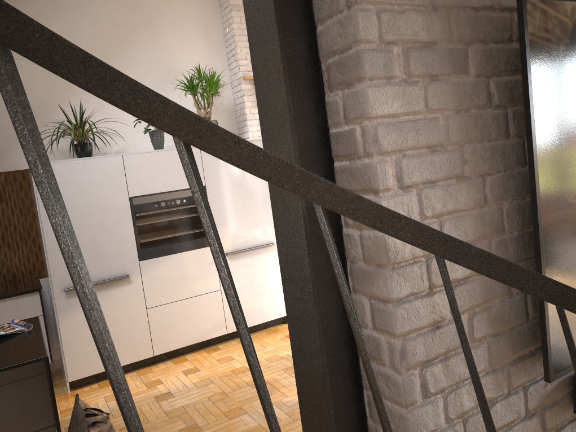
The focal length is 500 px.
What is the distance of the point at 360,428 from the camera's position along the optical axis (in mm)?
1147

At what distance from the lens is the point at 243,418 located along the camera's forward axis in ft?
11.6

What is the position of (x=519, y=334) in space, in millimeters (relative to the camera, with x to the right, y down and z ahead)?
(533, 272, 1162)

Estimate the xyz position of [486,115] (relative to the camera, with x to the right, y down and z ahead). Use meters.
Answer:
(0.44, -0.22, 1.09)

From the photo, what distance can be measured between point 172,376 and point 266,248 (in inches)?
61.0

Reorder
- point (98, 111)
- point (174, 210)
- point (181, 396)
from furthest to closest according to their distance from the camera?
point (98, 111) → point (174, 210) → point (181, 396)

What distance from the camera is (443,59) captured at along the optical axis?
1027mm

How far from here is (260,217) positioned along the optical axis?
5.21m

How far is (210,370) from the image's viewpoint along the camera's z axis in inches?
175

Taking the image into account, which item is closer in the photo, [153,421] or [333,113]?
[333,113]

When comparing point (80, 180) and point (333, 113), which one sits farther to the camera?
point (80, 180)

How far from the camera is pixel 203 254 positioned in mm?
4916

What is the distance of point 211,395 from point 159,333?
102cm

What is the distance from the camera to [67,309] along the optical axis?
14.2 feet

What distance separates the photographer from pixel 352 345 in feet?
3.71

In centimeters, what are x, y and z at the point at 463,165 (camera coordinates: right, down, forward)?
(37, -11, 106)

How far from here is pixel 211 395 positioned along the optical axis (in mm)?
3969

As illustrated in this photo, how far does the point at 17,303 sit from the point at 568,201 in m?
4.42

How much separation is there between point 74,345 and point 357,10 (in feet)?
14.0

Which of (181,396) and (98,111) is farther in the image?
(98,111)

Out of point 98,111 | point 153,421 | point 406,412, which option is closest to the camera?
point 406,412

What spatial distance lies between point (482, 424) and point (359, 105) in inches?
29.2

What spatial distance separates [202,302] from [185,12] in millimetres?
3220
